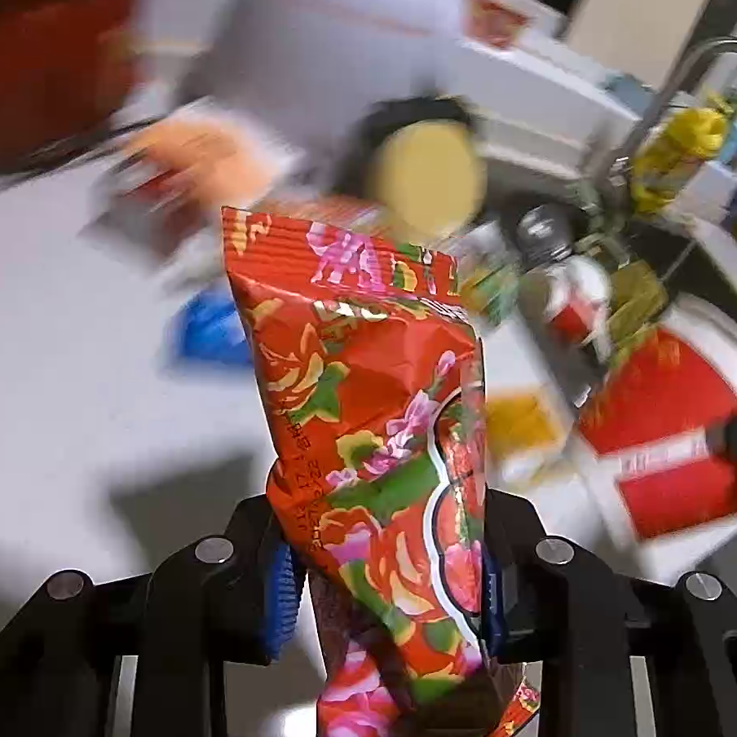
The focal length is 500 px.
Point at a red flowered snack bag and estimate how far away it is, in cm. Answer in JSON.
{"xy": [384, 452], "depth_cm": 7.6}
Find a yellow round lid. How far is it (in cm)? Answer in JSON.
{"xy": [428, 178], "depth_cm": 34.6}
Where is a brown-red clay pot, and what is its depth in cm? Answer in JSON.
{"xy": [33, 44], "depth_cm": 22.5}
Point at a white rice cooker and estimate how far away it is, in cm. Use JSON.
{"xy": [342, 19], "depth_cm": 29.8}
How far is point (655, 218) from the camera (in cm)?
77.5
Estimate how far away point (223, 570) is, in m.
0.071
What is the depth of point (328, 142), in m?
0.366
